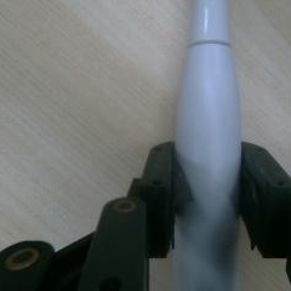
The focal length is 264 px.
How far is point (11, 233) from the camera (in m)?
0.12
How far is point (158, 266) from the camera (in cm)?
10.3
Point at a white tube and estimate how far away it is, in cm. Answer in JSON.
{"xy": [210, 102], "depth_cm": 8.3}
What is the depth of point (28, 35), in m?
0.12
